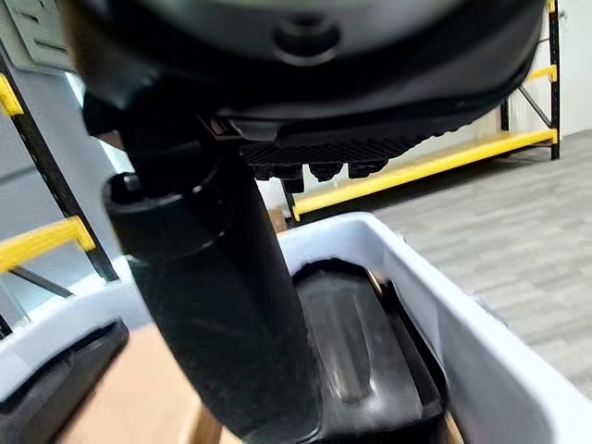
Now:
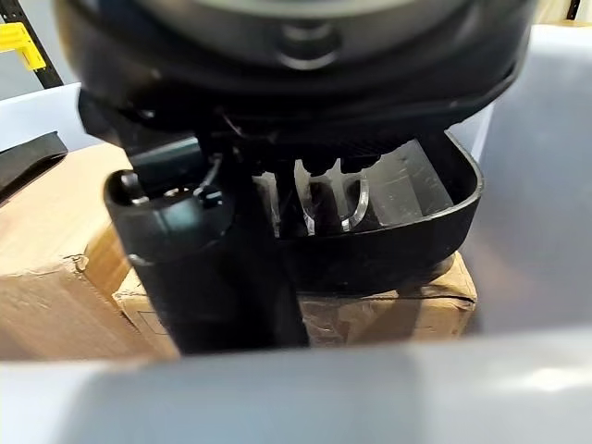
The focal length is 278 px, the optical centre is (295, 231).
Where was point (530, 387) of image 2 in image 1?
out of view
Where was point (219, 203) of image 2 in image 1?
on the gripper
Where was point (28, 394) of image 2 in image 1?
out of view
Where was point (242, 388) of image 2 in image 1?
out of view
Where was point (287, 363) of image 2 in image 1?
out of view
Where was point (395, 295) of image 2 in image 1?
out of view
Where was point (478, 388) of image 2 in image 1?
out of view
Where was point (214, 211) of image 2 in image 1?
on the gripper
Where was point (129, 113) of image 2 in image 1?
on the gripper
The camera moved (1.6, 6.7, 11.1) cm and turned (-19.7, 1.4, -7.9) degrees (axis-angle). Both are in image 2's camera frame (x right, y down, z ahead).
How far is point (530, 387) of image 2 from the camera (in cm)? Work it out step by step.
In image 1: out of view, so can't triangulate
Estimated depth ≈ 4.8 cm
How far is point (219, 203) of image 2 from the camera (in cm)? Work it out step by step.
In image 1: it moves with the camera, so can't triangulate
Estimated depth ≈ 6.0 cm
